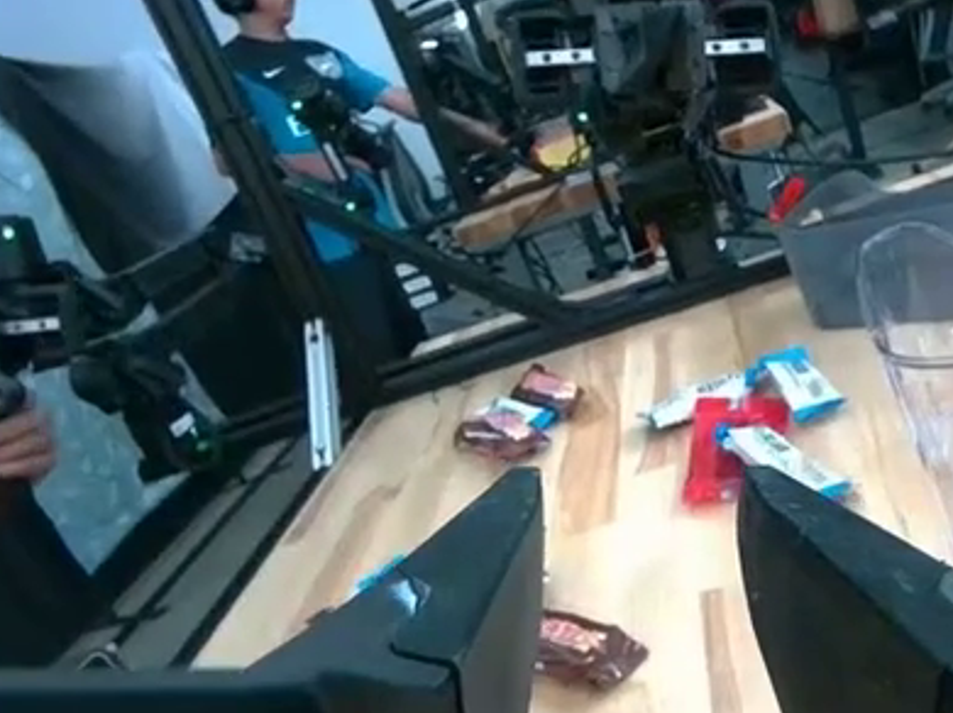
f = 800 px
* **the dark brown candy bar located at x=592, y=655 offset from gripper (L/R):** Left: 0.3 inches.
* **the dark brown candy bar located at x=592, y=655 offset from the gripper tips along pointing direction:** 7.1 inches.
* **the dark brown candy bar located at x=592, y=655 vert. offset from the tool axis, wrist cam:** Down: 6.9 inches.
